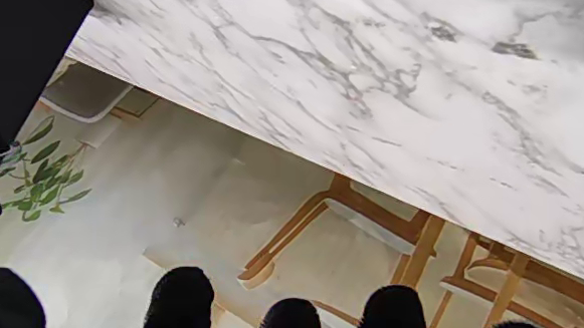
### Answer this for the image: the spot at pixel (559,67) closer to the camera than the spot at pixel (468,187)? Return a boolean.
true

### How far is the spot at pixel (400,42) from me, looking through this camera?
220 mm

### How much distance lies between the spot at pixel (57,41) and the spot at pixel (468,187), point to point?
300 mm

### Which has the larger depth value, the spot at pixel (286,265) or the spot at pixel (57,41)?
the spot at pixel (286,265)

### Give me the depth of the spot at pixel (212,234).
695 mm

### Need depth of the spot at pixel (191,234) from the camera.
703 mm

